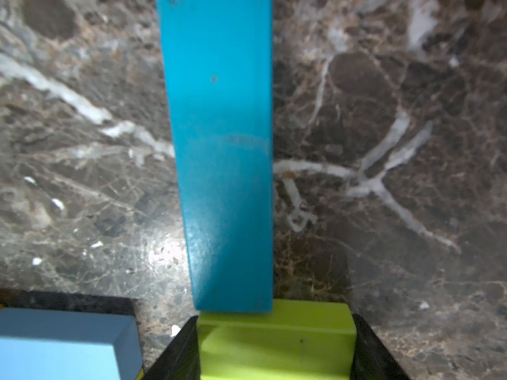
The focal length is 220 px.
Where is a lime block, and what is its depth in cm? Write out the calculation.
Position in the image: (276, 351)
Opposite edges: (198, 344), (355, 344)
Size in the image = 355 - 198 = 157 px
Physical size ~ 5.8 cm
Depth = focal length * physical size / size in the image = 220 * 5.8 / 157 = 8.1 cm
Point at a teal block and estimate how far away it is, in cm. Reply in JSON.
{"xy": [223, 151], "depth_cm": 6.4}
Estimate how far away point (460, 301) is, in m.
0.095
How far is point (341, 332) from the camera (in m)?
0.079
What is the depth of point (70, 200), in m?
0.085
